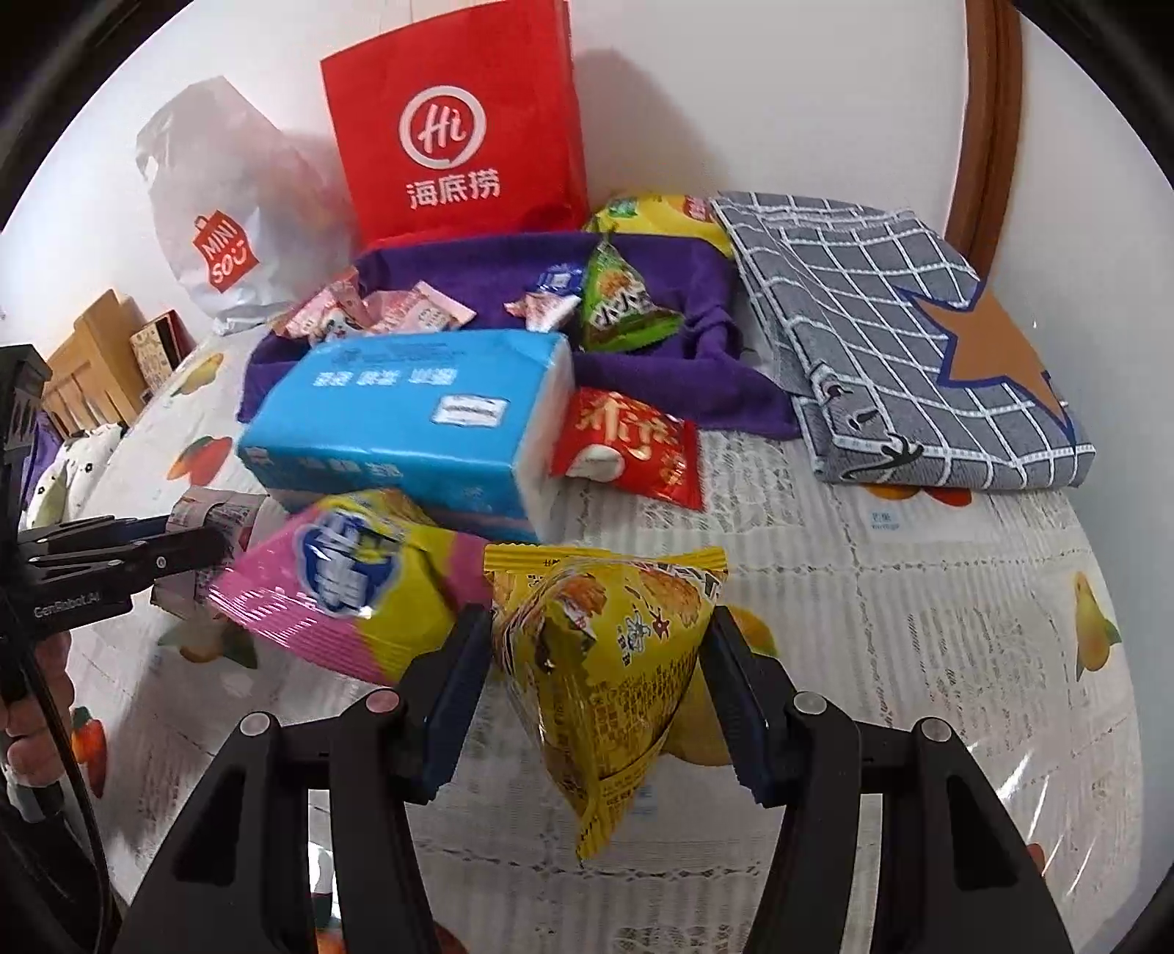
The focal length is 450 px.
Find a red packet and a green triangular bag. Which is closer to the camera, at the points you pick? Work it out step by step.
Red packet: pixel (632, 448), depth ≈ 19.2 cm
Green triangular bag: pixel (621, 301), depth ≈ 25.6 cm
Depths: 19.2 < 25.6
Answer: red packet
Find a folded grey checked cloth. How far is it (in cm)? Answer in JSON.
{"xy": [903, 331], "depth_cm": 26.4}
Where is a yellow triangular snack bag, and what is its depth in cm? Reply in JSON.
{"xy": [610, 661], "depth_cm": 8.1}
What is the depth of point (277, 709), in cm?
14.1
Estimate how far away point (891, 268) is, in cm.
30.4
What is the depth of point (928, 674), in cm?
14.1
